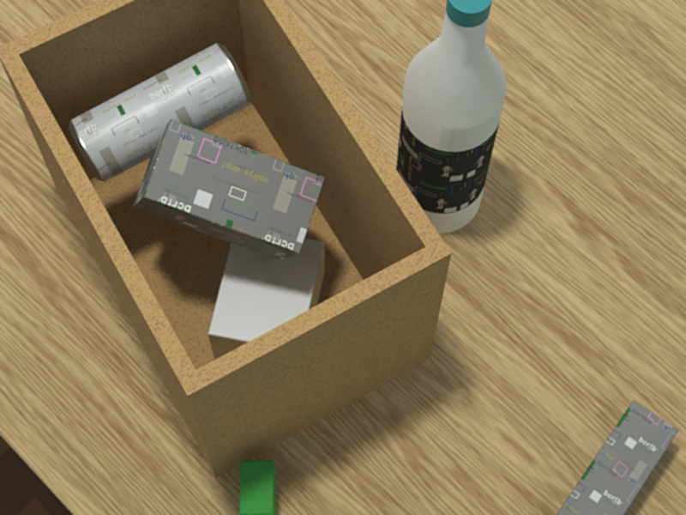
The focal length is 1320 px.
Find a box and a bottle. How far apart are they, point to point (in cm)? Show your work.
Box: pixel (229, 191), depth ≈ 96.9 cm
Bottle: pixel (451, 117), depth ≈ 95.8 cm
Difference in the image plane ≈ 17.1 cm
Depth difference = 96.9 - 95.8 = 1.1 cm
Straight-line distance = √(difference in the image plane² + depth difference²) = √(17.1² + 1.1²) = 17.1 cm
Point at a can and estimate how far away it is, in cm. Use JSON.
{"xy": [153, 107], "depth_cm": 98.6}
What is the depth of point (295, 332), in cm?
86.5
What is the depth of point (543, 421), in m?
1.070
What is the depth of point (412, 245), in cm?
92.0
